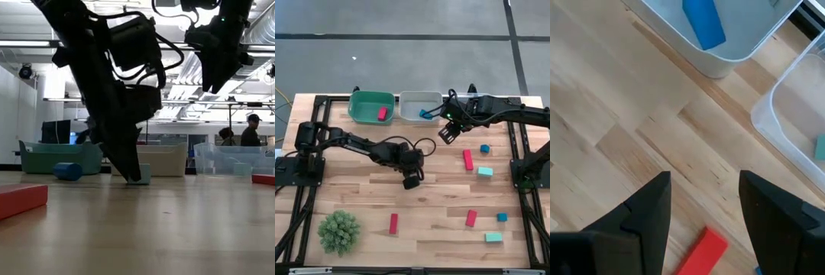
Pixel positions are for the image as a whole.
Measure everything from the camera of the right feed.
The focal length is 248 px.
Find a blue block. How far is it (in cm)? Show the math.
Pixel: (703, 22)
Endpoints: (691, 26), (718, 15)
Apparent size = √((718 - 691)² + (26 - 15)²) = 29 px
Actual size ≈ 3.4 cm
Depth = focal length · actual size / apparent size = 248 · 3.4 / 29 = 29.1 cm
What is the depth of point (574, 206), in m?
0.275
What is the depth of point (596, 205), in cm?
27.8
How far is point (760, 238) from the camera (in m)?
0.083
